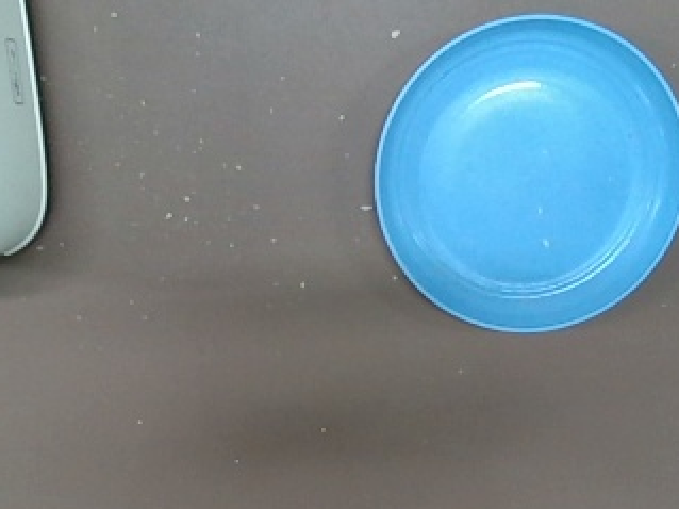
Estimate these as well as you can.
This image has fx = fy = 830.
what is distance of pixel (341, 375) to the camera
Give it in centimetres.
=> Pixel (341, 375) is at a depth of 58.0 centimetres.
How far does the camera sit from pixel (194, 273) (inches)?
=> From the viewpoint of this photo, pixel (194, 273) is 22.4 inches away.
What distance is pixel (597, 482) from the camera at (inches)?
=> The camera is separated from pixel (597, 482) by 23.1 inches.
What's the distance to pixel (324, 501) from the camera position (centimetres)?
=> Pixel (324, 501) has a depth from the camera of 59.9 centimetres.
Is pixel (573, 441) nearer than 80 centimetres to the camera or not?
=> yep
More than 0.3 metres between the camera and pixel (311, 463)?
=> yep
